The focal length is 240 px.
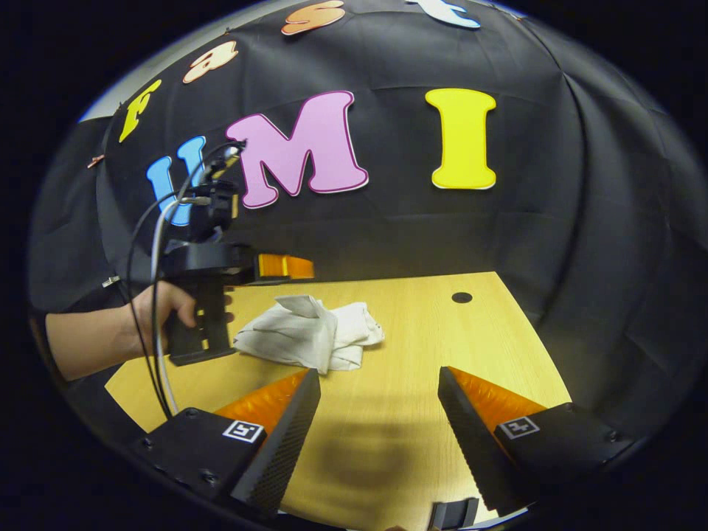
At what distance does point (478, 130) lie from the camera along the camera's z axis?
16.41 inches

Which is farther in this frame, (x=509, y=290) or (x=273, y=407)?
(x=509, y=290)

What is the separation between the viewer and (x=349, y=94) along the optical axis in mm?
425

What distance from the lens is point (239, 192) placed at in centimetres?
61.5

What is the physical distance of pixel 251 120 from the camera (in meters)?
0.487

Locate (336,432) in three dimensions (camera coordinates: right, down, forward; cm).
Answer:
(-3.5, 29.5, 28.2)

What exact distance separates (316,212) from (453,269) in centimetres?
44.0

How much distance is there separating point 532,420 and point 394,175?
576 millimetres

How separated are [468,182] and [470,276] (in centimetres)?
32.1

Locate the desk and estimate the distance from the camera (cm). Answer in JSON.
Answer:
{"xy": [419, 332], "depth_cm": 48.0}

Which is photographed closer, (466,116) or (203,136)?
(466,116)

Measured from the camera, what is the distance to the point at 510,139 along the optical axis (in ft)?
1.324

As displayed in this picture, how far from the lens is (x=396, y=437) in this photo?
25.7 cm

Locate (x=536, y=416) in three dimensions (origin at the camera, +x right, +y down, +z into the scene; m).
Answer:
(0.074, 0.072, 0.055)

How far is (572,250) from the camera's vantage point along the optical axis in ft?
1.522

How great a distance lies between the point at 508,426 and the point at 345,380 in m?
0.384

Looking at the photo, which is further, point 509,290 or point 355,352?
point 509,290

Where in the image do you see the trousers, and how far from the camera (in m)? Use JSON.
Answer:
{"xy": [309, 333], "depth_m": 0.500}

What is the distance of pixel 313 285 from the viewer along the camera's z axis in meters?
0.784
